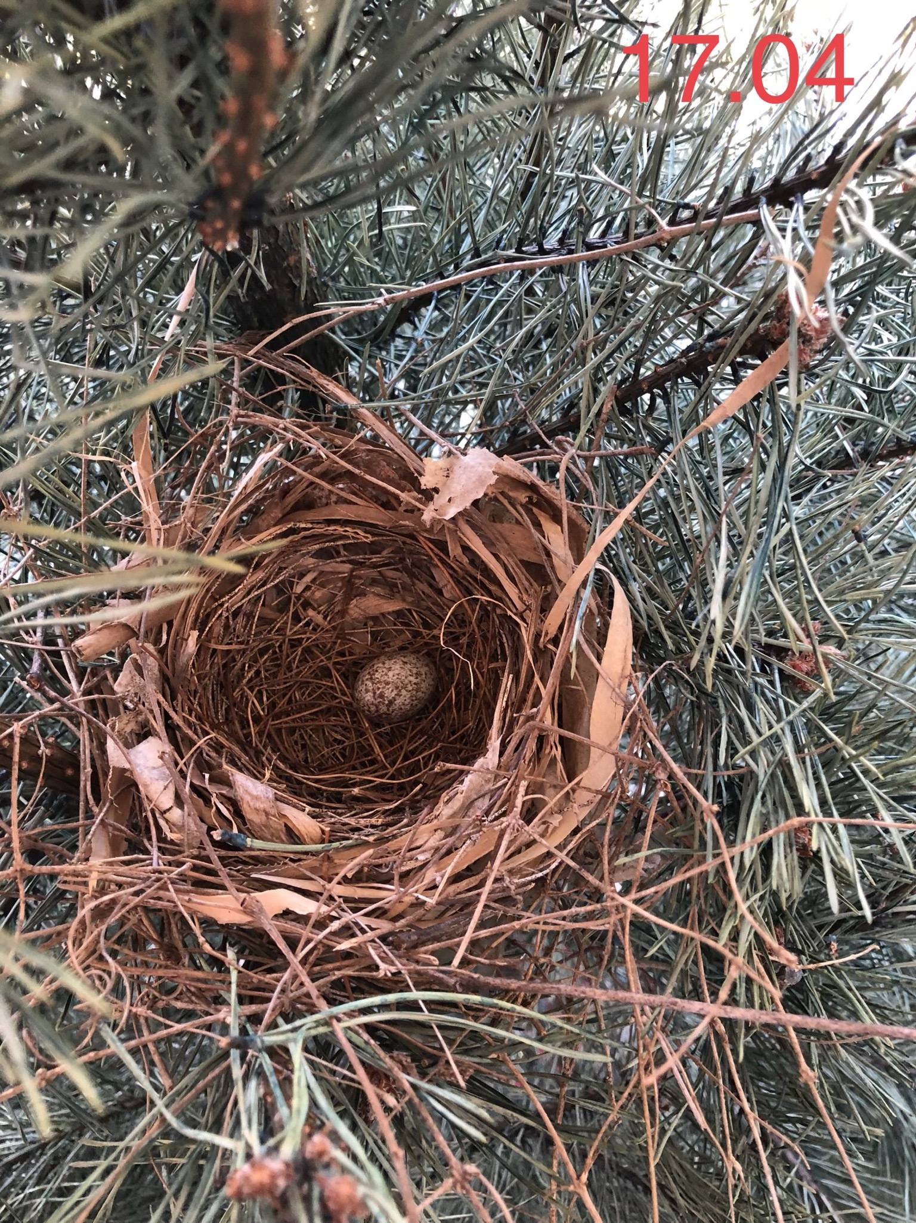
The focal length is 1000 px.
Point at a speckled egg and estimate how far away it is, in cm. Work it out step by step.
Location: (394, 686)
Edges: (358, 708), (432, 664)
Apparent size = √((432 - 358)² + (708 - 664)²) = 86 px
Real size ≈ 2.8 cm
Distance from the camera = focal length × real size / apparent size = 1000 × 2.8 / 86 = 32.6 cm
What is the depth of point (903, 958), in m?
0.237
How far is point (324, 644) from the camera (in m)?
0.335
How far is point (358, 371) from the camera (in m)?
0.242
